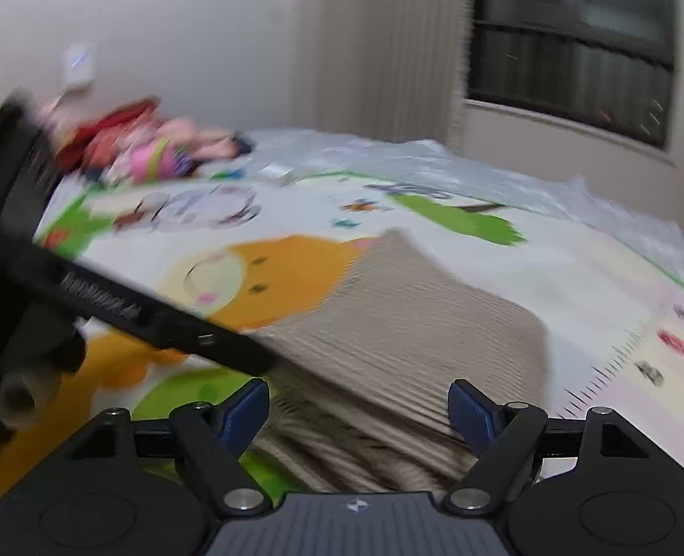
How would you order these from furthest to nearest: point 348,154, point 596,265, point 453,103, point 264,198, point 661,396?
point 453,103 → point 348,154 → point 264,198 → point 596,265 → point 661,396

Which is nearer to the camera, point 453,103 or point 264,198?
point 264,198

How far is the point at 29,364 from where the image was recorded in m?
0.133

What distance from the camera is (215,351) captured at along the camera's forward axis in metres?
0.151

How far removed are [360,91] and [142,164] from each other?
198.8 centimetres

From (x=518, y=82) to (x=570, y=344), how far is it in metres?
2.176

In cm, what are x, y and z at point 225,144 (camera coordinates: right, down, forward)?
(-33.9, -38.8, 103.5)

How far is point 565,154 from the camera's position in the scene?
177.4 cm

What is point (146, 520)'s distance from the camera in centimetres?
4.5

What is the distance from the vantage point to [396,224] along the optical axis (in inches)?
21.99

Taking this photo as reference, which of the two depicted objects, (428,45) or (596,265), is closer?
(596,265)

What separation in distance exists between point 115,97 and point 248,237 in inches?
51.52

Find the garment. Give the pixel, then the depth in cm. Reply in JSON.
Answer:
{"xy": [404, 317], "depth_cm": 20.4}

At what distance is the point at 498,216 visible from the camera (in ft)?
2.126

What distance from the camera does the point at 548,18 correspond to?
1615 mm

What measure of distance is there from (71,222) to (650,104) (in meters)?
2.481

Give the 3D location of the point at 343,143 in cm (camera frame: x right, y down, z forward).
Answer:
(0.2, -47.8, 131.1)

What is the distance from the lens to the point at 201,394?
237 mm
